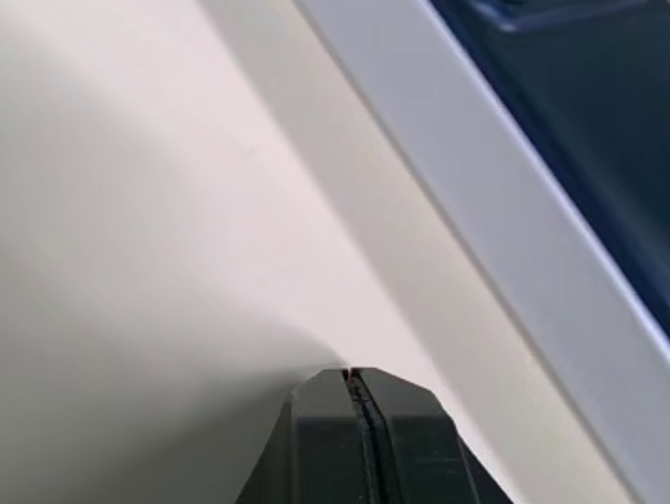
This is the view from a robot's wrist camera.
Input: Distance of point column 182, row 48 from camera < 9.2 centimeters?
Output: No.
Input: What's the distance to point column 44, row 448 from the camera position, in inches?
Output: 3.3 inches from the camera.
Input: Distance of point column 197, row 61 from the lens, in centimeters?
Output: About 12.2 centimeters from the camera.
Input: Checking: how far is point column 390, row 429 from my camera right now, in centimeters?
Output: The depth is 7.2 centimeters.
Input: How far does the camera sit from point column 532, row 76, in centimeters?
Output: Approximately 11.8 centimeters.
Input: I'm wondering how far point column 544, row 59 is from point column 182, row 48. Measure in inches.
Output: approx 2.2 inches
